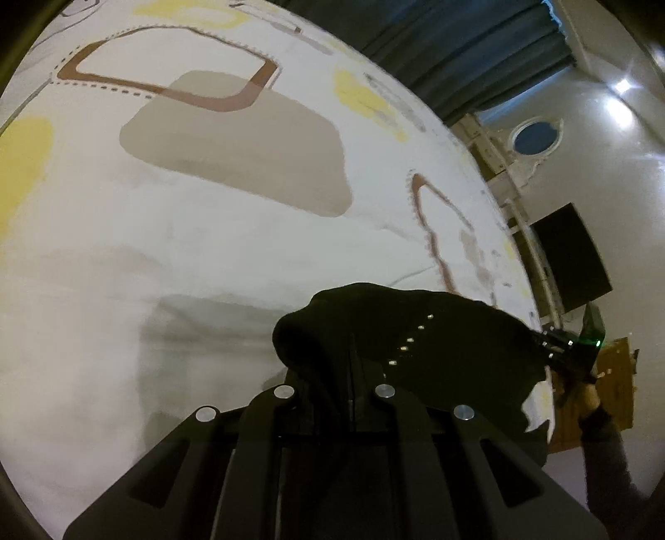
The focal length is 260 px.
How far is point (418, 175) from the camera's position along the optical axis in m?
0.380

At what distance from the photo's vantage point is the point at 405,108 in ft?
2.144

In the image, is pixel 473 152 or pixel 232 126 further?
pixel 473 152

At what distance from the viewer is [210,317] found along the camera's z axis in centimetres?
10.7

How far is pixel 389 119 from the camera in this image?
1.438 ft

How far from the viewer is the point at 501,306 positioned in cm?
42.5

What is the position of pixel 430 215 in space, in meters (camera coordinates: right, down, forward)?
(0.135, -0.086, 0.333)

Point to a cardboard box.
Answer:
(614, 386)

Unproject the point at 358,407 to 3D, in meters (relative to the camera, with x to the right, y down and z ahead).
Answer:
(0.007, 0.040, 0.071)

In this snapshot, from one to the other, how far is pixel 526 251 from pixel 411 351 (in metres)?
2.233

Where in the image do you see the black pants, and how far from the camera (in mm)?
(415,353), 169 mm

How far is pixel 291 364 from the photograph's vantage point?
93mm

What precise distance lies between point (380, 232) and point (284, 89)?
210 millimetres

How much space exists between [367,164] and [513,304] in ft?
1.723

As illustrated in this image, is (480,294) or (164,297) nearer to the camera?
(164,297)

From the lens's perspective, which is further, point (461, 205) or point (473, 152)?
point (473, 152)

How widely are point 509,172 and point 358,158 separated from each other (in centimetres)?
248.5

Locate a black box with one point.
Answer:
(573, 258)

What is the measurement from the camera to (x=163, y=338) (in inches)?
3.52

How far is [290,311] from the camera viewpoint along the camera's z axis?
0.137 meters
